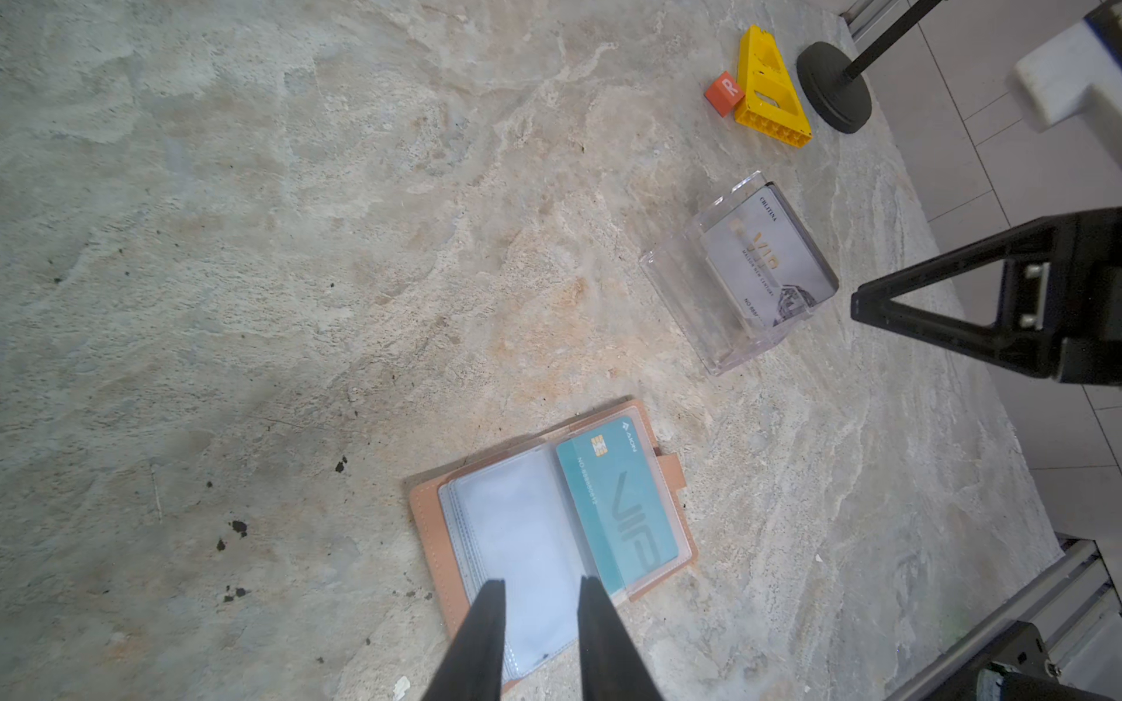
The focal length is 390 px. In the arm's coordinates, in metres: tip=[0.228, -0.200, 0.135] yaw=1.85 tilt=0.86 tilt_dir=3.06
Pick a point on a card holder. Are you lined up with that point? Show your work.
Card holder: pixel (516, 546)
Where the gripper would land if lowered vertically: (460, 549)
Error right in the image ≈ 0.029 m
Error up in the image ≈ 0.000 m
Image right, in the arm's axes = (cos(yaw), sin(yaw)) = (cos(1.85), sin(1.85)) = (-0.276, 0.961)
Image up, in the arm's axes = (-sin(yaw), cos(yaw)) = (-0.961, -0.276)
Move = error right * image right + error up * image up = 0.029 * (-0.276, 0.961) + 0.000 * (-0.961, -0.276) = (-0.008, 0.028) m
New position = tip + move = (0.228, -0.200) + (-0.008, 0.028) = (0.220, -0.172) m
Distance to move = sqrt((-0.008)^2 + 0.028^2) = 0.029 m
Lined up (within 0.02 m)? 0.029 >= 0.02, so no
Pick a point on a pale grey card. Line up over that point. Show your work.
Pale grey card: pixel (764, 261)
Where the gripper would land if lowered vertically: (460, 549)
Error right in the image ≈ 0.202 m
Error up in the image ≈ 0.176 m
Image right, in the arm's axes = (cos(yaw), sin(yaw)) = (cos(1.85), sin(1.85)) = (-0.276, 0.961)
Image up, in the arm's axes = (-sin(yaw), cos(yaw)) = (-0.961, -0.276)
Move = error right * image right + error up * image up = 0.202 * (-0.276, 0.961) + 0.176 * (-0.961, -0.276) = (-0.225, 0.146) m
New position = tip + move = (0.228, -0.200) + (-0.225, 0.146) = (0.003, -0.054) m
Distance to move = sqrt((-0.225)^2 + 0.146^2) = 0.268 m
Lined up to begin with (within 0.02 m)? 0.268 >= 0.02, so no
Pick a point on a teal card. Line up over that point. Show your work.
Teal card: pixel (620, 503)
Where the gripper would land if lowered vertically: (460, 549)
Error right in the image ≈ 0.093 m
Error up in the image ≈ 0.019 m
Image right, in the arm's axes = (cos(yaw), sin(yaw)) = (cos(1.85), sin(1.85)) = (-0.276, 0.961)
Image up, in the arm's axes = (-sin(yaw), cos(yaw)) = (-0.961, -0.276)
Move = error right * image right + error up * image up = 0.093 * (-0.276, 0.961) + 0.019 * (-0.961, -0.276) = (-0.044, 0.084) m
New position = tip + move = (0.228, -0.200) + (-0.044, 0.084) = (0.184, -0.116) m
Distance to move = sqrt((-0.044)^2 + 0.084^2) = 0.095 m
Lined up to begin with (within 0.02 m)? 0.095 >= 0.02, so no
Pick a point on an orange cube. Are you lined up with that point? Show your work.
Orange cube: pixel (724, 92)
Where the gripper would land if lowered vertically: (460, 549)
Error right in the image ≈ 0.229 m
Error up in the image ≈ 0.373 m
Image right, in the arm's axes = (cos(yaw), sin(yaw)) = (cos(1.85), sin(1.85)) = (-0.276, 0.961)
Image up, in the arm's axes = (-sin(yaw), cos(yaw)) = (-0.961, -0.276)
Move = error right * image right + error up * image up = 0.229 * (-0.276, 0.961) + 0.373 * (-0.961, -0.276) = (-0.422, 0.117) m
New position = tip + move = (0.228, -0.200) + (-0.422, 0.117) = (-0.194, -0.083) m
Distance to move = sqrt((-0.422)^2 + 0.117^2) = 0.438 m
Lined up (within 0.02 m)? 0.438 >= 0.02, so no
